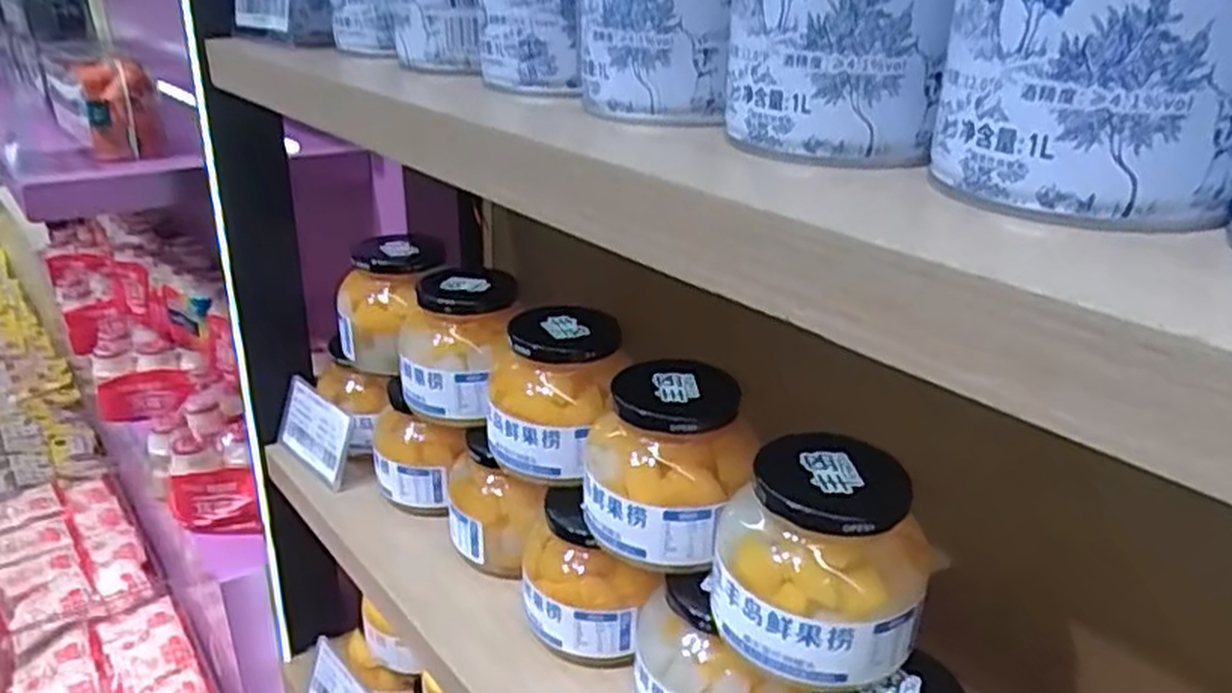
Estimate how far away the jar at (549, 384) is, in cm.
50.2
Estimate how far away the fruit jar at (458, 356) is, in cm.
55.5
